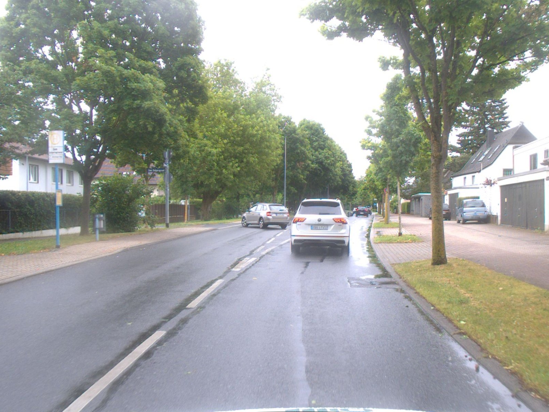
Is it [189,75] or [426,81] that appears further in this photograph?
[189,75]

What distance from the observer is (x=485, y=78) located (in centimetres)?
1237

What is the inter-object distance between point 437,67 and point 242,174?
41.7 m

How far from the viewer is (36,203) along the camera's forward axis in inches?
1081

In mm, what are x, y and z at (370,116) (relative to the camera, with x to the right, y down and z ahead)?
(6529, -5779, 37494)

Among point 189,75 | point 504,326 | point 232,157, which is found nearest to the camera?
point 504,326

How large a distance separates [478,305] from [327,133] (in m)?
66.9

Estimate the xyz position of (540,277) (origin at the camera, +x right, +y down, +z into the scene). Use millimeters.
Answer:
(4613, 1191, 9426)

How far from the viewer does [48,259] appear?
1385cm

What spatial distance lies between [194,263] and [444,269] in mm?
6159

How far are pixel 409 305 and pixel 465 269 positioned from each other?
12.0 ft

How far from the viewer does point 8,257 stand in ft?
46.5

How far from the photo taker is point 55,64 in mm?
22315

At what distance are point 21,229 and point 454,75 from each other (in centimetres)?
2102

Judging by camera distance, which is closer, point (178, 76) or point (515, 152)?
point (178, 76)

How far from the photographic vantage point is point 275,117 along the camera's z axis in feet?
181

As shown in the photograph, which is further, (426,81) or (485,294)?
(426,81)

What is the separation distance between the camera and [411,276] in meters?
10.9

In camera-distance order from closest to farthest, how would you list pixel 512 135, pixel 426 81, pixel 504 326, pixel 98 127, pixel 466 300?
pixel 504 326 → pixel 466 300 → pixel 426 81 → pixel 98 127 → pixel 512 135

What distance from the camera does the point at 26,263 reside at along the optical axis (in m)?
12.9

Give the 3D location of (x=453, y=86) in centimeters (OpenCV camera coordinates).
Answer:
(408, -260, 1244)

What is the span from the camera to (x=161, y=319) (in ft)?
23.7

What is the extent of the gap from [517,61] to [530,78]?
3.62ft
